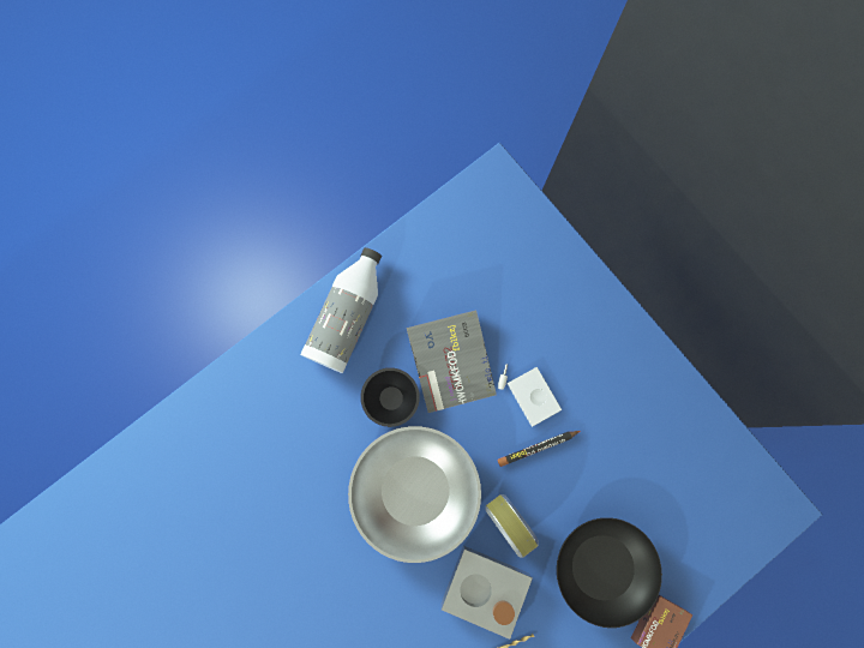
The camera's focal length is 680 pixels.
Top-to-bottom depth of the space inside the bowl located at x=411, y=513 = 4.8 centimeters
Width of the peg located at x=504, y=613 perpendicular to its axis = 2.9 centimeters
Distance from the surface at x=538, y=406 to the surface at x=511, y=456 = 8.4 centimeters
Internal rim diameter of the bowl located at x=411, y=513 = 17.6 centimeters
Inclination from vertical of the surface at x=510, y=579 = 90 degrees
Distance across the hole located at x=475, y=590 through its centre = 4.4 centimeters
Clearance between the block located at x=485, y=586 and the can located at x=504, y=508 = 2.0 centimeters
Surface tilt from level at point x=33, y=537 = 0 degrees
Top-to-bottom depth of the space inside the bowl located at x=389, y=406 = 3.3 centimeters
